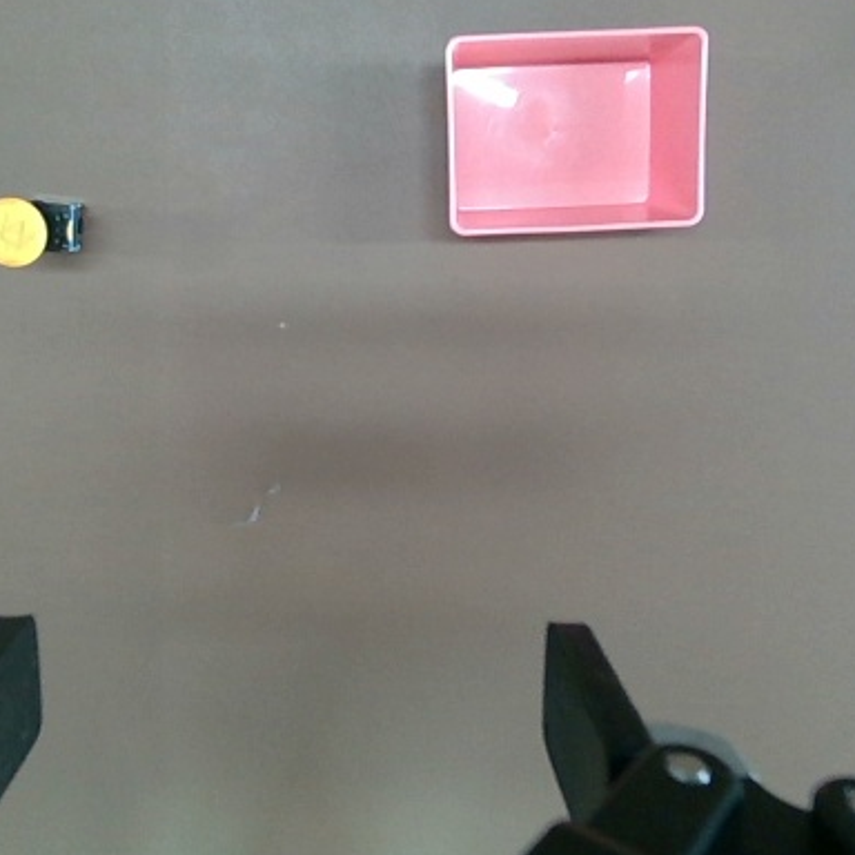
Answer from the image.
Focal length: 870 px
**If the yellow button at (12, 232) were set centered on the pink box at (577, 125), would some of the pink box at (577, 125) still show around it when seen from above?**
yes

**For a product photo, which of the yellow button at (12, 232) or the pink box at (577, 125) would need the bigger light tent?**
the pink box

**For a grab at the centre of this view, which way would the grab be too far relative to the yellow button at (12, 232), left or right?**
right

